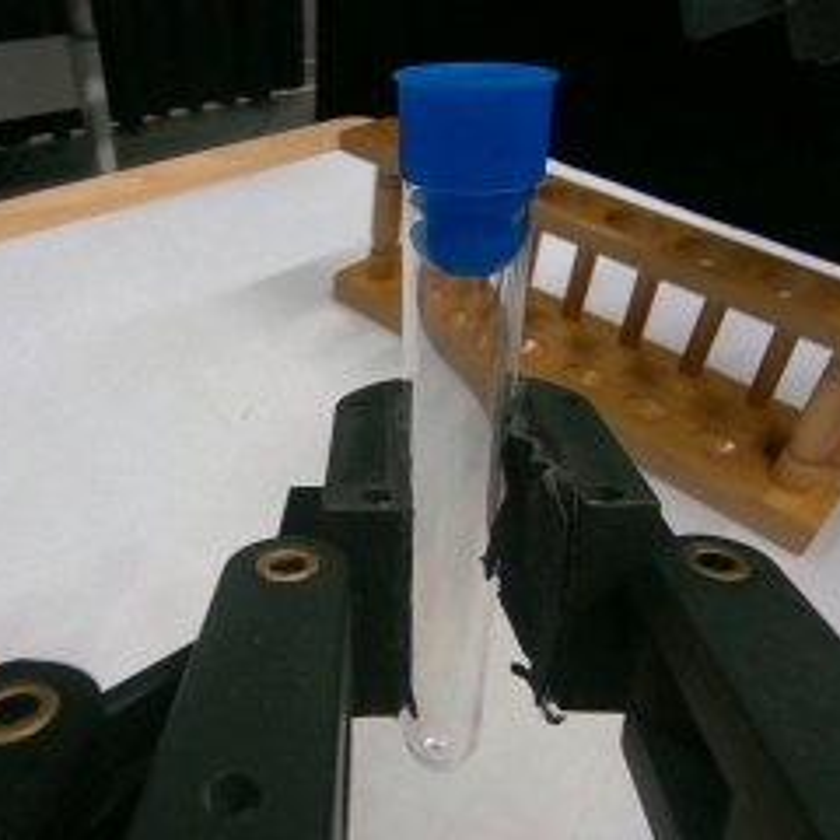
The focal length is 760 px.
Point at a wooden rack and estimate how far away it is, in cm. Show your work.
Pixel: (764, 460)
Opposite edges: (661, 478), (748, 246)
Apparent size = sqrt((748 - 661)^2 + (478 - 246)^2) = 248 px
Physical size ≈ 9.1 cm
Depth = focal length * physical size / apparent size = 760 * 9.1 / 248 = 27.9 cm
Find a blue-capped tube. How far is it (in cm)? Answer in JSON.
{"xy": [474, 106], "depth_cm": 6.5}
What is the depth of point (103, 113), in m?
1.69
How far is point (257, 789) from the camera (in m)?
0.05
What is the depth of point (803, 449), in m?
0.27
